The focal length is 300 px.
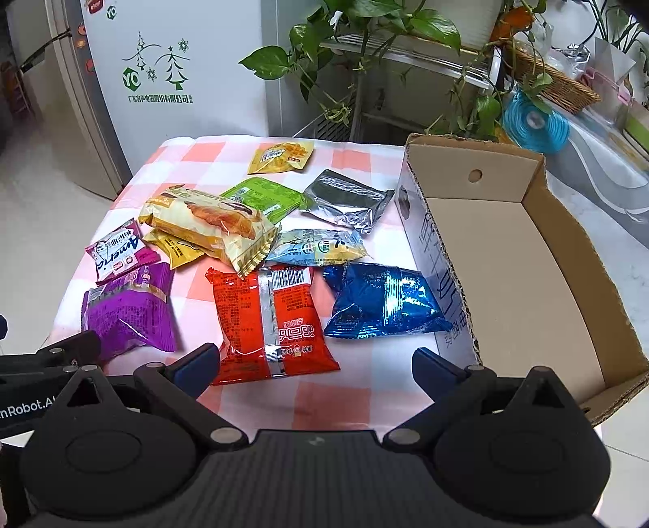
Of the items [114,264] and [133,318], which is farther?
[114,264]

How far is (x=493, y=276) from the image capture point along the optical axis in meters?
0.268

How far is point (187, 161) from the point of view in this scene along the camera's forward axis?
15.50 inches

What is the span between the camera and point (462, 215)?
0.315 m

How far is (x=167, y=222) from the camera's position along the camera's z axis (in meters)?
0.234

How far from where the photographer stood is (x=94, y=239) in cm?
29.9

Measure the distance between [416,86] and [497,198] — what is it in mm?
344

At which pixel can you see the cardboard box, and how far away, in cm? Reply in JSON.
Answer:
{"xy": [507, 260], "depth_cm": 27.9}

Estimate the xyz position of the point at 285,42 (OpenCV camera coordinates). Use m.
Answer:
(-0.044, -0.348, 0.347)

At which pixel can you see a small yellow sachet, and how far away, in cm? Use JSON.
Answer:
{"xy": [282, 156], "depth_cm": 36.6}

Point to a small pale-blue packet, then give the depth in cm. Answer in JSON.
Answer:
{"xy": [316, 247], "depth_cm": 23.7}

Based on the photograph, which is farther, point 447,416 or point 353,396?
point 353,396

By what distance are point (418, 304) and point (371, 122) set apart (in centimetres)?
56.1

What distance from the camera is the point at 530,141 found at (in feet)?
1.138

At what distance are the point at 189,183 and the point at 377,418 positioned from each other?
1.140 feet

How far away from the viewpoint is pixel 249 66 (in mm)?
300

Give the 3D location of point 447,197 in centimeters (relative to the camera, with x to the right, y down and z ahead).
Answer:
(15.7, -9.6, 32.8)

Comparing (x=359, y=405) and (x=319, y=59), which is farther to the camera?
(x=319, y=59)

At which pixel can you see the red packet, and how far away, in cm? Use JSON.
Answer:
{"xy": [268, 321], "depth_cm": 21.5}

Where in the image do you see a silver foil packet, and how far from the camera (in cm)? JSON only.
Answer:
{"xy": [349, 198], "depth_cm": 29.4}

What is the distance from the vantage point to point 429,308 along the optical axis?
0.200 m

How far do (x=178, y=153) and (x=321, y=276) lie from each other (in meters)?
0.325

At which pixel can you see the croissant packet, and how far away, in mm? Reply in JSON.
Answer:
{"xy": [211, 223], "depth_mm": 229}
